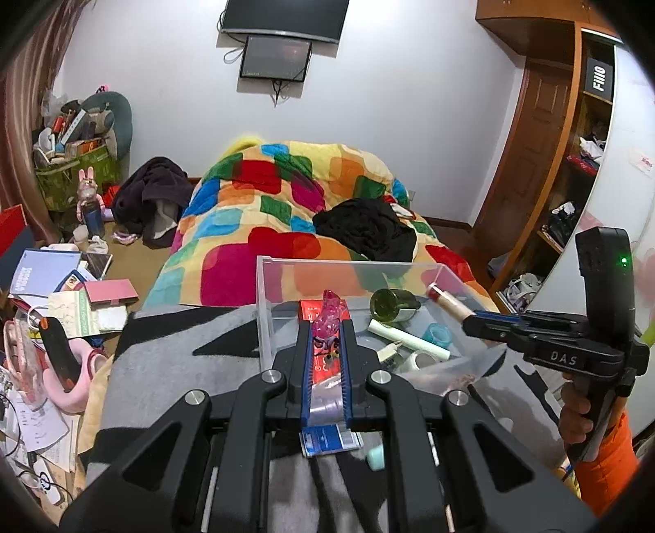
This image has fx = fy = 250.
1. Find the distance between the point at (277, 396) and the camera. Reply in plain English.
About 7.2 cm from the camera.
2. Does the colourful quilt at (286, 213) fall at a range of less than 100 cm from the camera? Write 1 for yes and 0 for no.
1
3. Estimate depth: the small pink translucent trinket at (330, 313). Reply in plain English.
13.4 cm.
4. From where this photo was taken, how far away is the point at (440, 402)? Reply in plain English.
I'd estimate 6.5 cm.
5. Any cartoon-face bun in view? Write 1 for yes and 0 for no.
0
